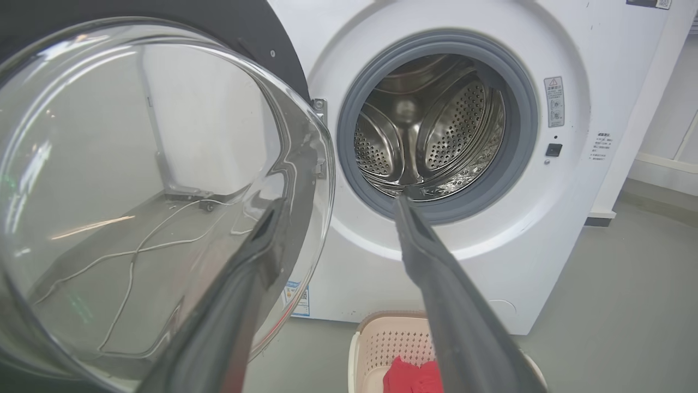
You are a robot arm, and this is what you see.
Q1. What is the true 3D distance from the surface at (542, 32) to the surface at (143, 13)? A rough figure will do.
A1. About 19 inches, straight-line.

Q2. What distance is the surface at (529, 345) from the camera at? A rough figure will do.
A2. Maybe 25 inches.

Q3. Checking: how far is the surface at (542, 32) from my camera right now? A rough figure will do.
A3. 15 inches from the camera.

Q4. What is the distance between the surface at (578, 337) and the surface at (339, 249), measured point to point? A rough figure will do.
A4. Estimated: 26 inches.

